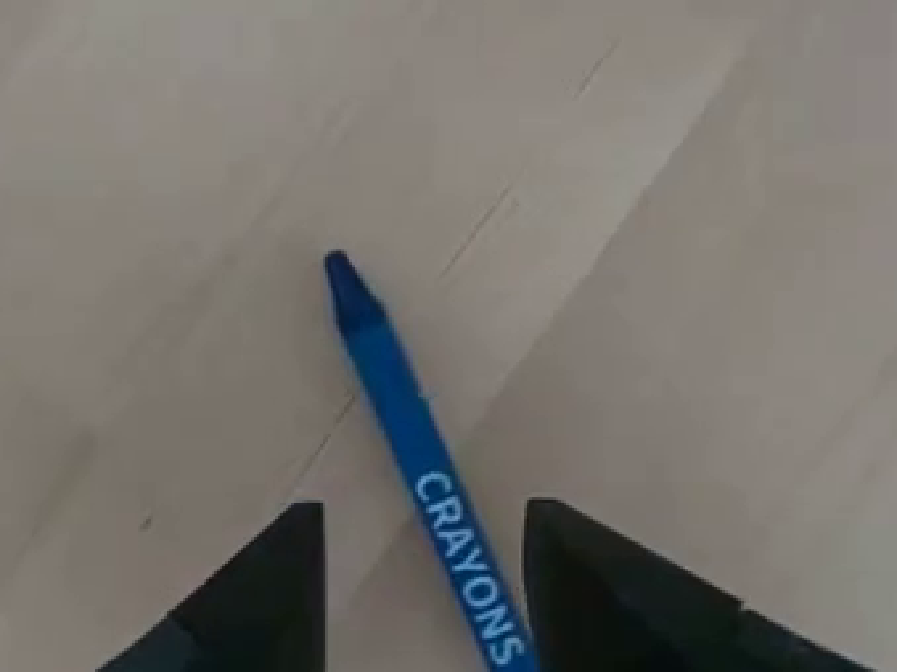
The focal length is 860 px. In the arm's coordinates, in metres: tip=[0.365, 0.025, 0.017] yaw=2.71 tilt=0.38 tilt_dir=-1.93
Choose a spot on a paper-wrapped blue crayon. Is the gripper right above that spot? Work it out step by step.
Paper-wrapped blue crayon: at (435, 527)
Going straight down, the gripper lands at: (419, 529)
Error right in the picture ≈ 0.002 m
Error up in the picture ≈ 0.000 m
Picture right, in the arm's axes = (cos(yaw), sin(yaw)) = (cos(2.71), sin(2.71)) = (-0.908, 0.418)
Picture up, in the arm's axes = (-sin(yaw), cos(yaw)) = (-0.418, -0.908)
Move = error right × picture right + error up × picture up = 0.002 × (-0.908, 0.418) + 0.000 × (-0.418, -0.908) = (-0.002, 0.001) m
Goal = tip + move = (0.365, 0.025) + (-0.002, 0.001) = (0.363, 0.026) m
Distance to move = √((-0.002)² + 0.001²) = 0.002 m
Lined up (within 0.02 m)? 0.002 < 0.02, so yes
